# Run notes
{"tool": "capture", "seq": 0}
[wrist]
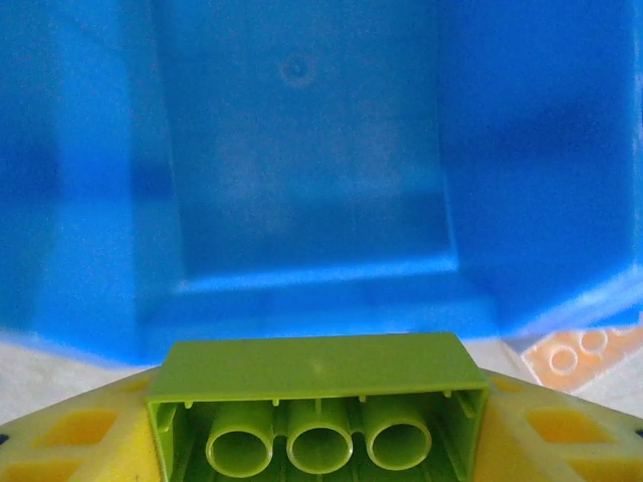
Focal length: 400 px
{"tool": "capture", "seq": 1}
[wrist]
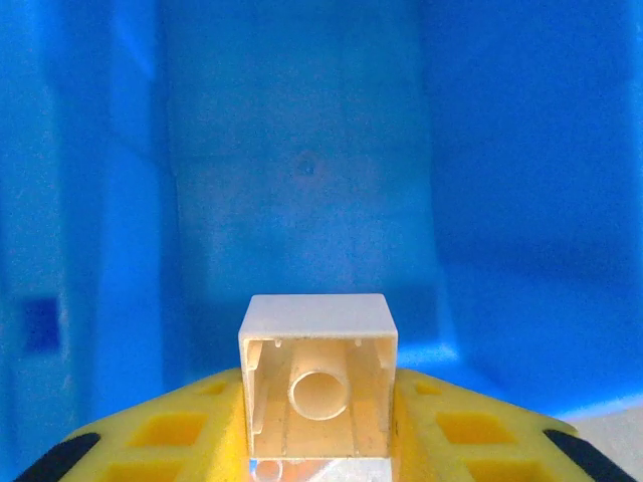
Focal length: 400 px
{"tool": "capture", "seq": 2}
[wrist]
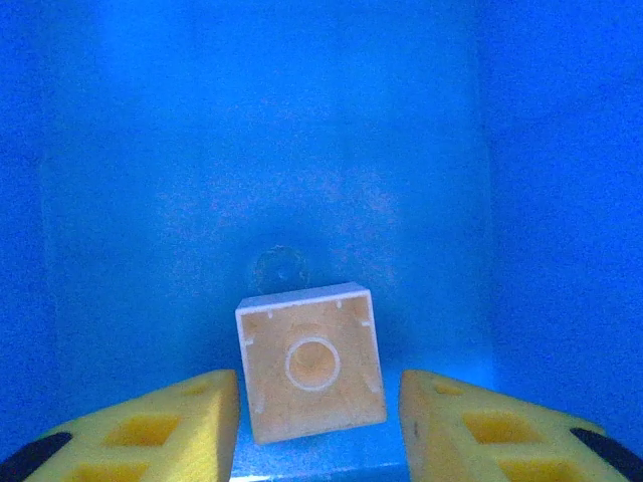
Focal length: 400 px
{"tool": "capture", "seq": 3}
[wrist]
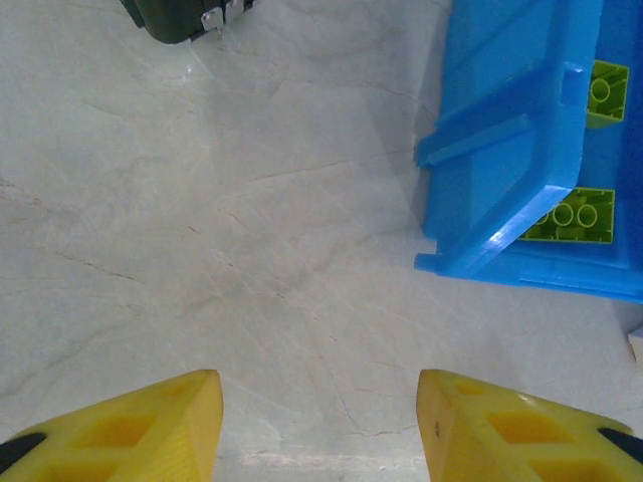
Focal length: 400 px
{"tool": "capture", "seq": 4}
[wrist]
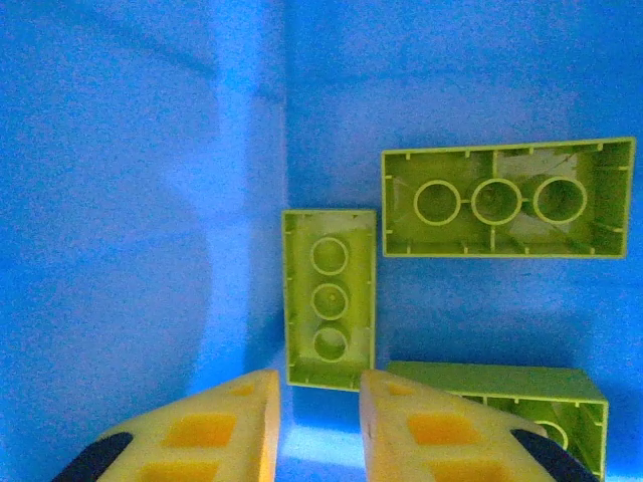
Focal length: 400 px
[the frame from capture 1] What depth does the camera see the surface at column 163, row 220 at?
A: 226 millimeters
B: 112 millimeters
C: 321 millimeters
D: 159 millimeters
D

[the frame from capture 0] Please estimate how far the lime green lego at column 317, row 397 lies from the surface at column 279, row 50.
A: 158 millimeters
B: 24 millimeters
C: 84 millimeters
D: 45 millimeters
A

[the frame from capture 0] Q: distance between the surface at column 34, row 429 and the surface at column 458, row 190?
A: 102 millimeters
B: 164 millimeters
B

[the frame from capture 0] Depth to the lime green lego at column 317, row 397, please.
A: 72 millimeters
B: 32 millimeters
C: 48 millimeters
A

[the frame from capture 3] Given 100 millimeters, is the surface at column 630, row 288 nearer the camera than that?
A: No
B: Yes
A

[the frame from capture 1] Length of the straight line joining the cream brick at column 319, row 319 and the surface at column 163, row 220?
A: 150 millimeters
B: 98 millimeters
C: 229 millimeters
B

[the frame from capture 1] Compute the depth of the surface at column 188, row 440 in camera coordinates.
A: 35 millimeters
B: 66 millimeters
B

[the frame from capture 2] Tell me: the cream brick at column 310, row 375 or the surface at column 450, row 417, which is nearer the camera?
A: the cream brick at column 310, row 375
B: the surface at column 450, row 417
B

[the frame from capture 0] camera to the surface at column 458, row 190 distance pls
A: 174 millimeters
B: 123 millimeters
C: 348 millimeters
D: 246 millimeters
A

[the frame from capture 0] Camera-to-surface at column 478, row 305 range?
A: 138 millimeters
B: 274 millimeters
A

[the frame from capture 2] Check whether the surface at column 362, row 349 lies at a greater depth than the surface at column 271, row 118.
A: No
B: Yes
A

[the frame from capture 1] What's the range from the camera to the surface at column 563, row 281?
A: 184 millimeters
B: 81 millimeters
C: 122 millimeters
C

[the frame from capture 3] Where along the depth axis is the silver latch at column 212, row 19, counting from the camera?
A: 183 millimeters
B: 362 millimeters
A

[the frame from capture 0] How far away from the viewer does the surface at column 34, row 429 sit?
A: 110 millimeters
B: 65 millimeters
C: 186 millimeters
B

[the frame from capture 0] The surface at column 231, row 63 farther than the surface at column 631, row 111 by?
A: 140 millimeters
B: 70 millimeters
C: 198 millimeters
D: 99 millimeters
D

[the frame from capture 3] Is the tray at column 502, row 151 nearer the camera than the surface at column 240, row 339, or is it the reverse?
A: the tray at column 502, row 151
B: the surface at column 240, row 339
A

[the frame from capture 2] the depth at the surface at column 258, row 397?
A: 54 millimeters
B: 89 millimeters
B

